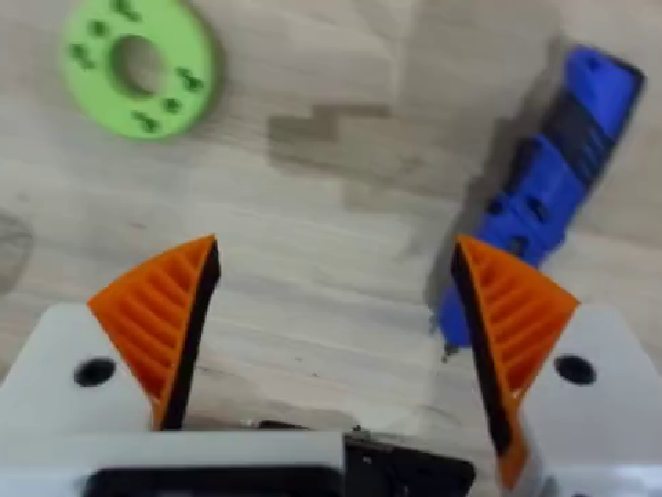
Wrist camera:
Of the spot at (359, 450) and the spot at (191, 211), the one nearer the lens is the spot at (191, 211).
For the spot at (435, 470) versus the spot at (400, 246), the deeper object is the spot at (435, 470).
Seen from the camera, of the spot at (454, 358) and the spot at (515, 166) the further one is the spot at (454, 358).
The distance from the camera to the spot at (177, 178) is 34.8 centimetres.
The straight-line distance between the spot at (359, 450) and the spot at (191, 211) is 25.6 centimetres.
The distance of the spot at (177, 178) from the spot at (454, 358) is about 25.2 centimetres.
The straight-line distance between the spot at (515, 166) and the spot at (400, 246) is 9.5 centimetres.
